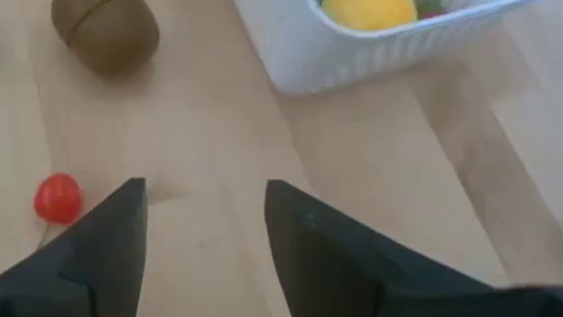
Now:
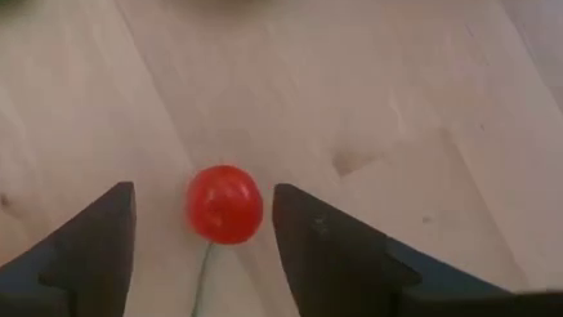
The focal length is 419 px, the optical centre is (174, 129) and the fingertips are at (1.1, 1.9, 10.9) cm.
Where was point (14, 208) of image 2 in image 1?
out of view
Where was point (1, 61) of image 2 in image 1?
out of view
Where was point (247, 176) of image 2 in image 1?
[76, 185]
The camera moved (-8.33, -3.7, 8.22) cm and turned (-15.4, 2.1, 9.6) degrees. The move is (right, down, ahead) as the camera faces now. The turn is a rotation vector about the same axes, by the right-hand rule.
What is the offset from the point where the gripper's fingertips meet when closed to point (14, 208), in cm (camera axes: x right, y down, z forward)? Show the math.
In image 1: out of view, so can't triangulate
Depth ≈ 14.8 cm
Right of the camera = (x − centre x) × depth ÷ focal length = (14 − 174) × 14.8 ÷ 419 = -5.7 cm
Down from the camera = (y − centre y) × depth ÷ focal length = (208 − 129) × 14.8 ÷ 419 = 2.8 cm
Offset = (right, down, depth) − fingertips = (-5.7, 2.8, 14.8) − (1.1, 1.9, 10.9) = (-6.8, 0.9, 3.9) cm
Between the fingers? no
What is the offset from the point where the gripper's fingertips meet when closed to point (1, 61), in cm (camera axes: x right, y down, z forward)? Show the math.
In image 1: out of view, so can't triangulate
Depth ≈ 15.3 cm
Right of the camera = (x − centre x) × depth ÷ focal length = (1 − 174) × 15.3 ÷ 419 = -6.3 cm
Down from the camera = (y − centre y) × depth ÷ focal length = (61 − 129) × 15.3 ÷ 419 = -2.5 cm
Offset = (right, down, depth) − fingertips = (-6.3, -2.5, 15.3) − (1.1, 1.9, 10.9) = (-7.4, -4.4, 4.4) cm
Between the fingers? no
